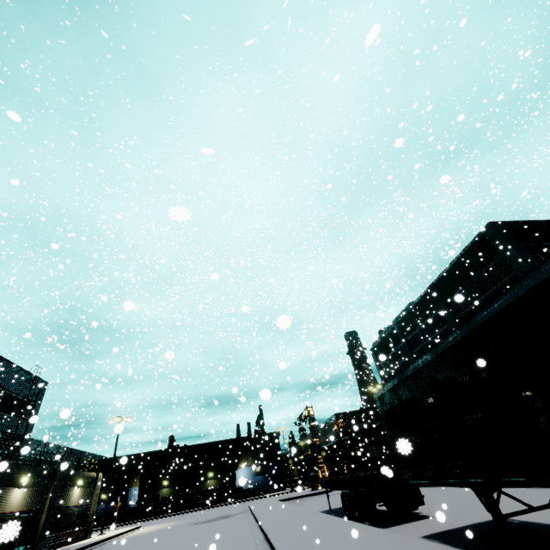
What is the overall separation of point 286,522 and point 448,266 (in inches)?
932

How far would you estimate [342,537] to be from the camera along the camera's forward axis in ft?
24.2

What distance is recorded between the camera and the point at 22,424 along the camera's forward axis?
94.4ft

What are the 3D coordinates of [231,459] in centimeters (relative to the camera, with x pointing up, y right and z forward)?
(-3511, -827, 5238)

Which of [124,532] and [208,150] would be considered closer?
[208,150]

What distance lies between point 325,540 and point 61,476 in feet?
80.5

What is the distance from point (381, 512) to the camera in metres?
13.3

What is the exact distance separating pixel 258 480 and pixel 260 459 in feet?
12.4

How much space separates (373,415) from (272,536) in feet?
186

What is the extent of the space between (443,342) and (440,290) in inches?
933

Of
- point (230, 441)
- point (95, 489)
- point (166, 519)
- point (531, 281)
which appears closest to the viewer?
point (531, 281)

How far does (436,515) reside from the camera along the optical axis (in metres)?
5.47

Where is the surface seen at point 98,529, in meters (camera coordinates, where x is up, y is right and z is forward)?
(-37.32, -25.87, 40.28)

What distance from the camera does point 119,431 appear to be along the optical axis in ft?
17.6

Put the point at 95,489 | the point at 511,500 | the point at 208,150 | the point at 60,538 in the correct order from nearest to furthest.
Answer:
the point at 208,150, the point at 511,500, the point at 60,538, the point at 95,489

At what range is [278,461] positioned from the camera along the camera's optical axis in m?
59.6

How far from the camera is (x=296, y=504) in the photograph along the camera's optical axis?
25.5 m

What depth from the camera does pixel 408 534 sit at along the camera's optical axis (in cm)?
867

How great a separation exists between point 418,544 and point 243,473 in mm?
64655

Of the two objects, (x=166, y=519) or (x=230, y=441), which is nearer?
(x=166, y=519)

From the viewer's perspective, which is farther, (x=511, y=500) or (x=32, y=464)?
(x=32, y=464)

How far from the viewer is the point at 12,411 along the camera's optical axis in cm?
2772

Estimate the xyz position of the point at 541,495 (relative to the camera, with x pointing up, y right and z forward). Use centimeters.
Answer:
(-746, 904, 931)
